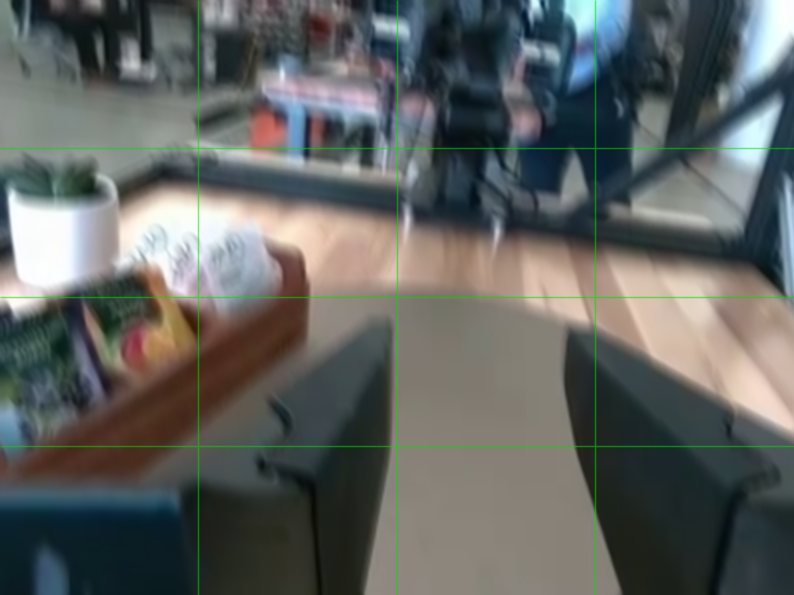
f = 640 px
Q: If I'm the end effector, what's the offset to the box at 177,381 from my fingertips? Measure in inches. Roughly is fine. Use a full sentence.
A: The TCP reaches the box at 177,381 after a tool-frame translation of 6 inches to the left, 5 inches down and 8 inches forward.
